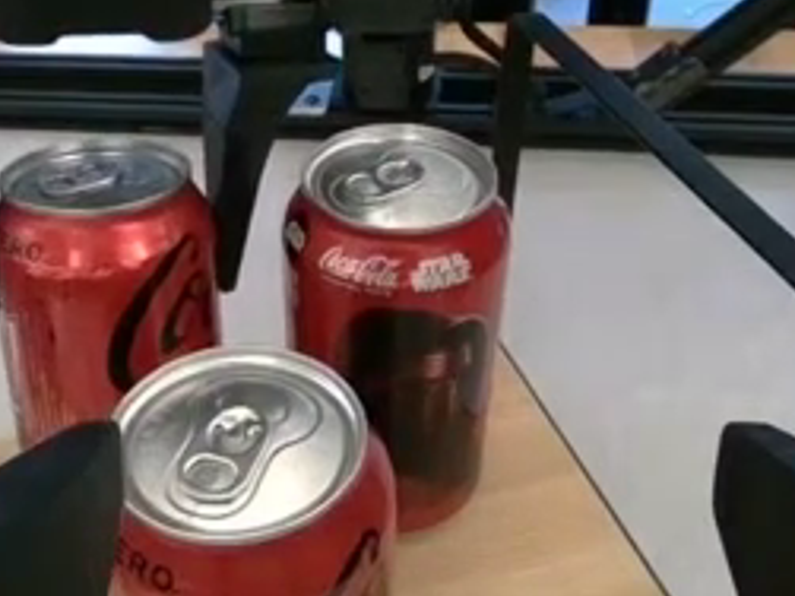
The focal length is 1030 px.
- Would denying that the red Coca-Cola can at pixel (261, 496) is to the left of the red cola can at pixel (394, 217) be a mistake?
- Yes.
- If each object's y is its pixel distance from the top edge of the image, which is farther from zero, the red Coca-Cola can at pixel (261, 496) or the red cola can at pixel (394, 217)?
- The red Coca-Cola can.
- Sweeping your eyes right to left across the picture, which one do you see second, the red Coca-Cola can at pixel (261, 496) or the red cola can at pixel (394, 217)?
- The red Coca-Cola can.
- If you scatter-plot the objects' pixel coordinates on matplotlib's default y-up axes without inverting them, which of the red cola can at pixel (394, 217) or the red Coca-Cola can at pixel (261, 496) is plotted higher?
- The red Coca-Cola can.
